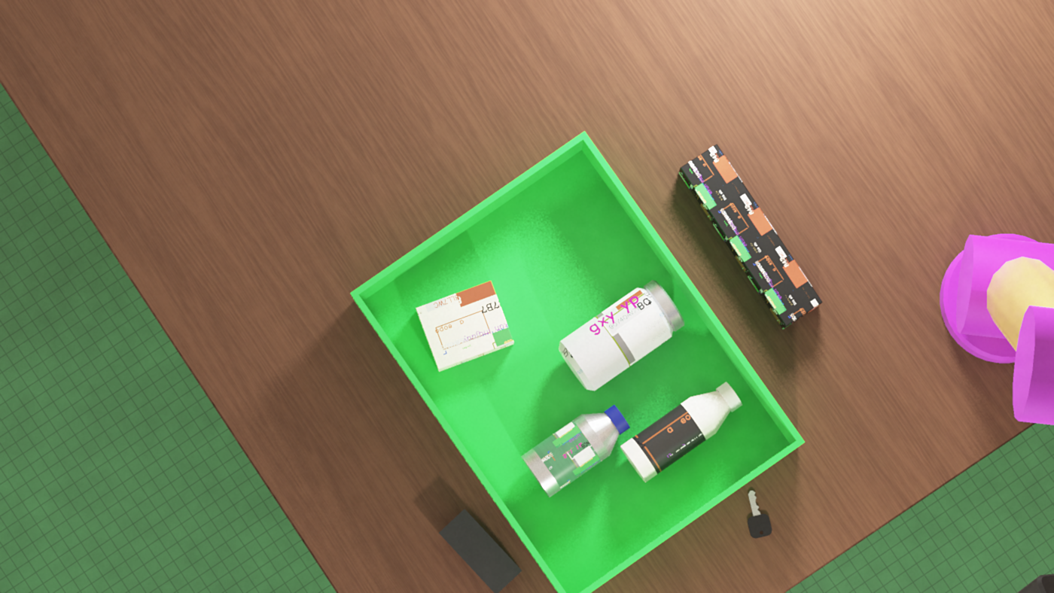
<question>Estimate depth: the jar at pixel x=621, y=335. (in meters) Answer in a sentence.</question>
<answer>The jar at pixel x=621, y=335 sits about 3.12 metres away.</answer>
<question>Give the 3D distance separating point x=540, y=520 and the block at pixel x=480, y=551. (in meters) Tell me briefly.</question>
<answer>Roughly 0.08 metres.</answer>
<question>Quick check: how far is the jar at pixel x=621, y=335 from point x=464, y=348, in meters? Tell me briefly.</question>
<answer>Around 0.17 metres, point to point.</answer>
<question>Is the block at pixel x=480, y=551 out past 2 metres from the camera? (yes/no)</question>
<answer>Yes</answer>
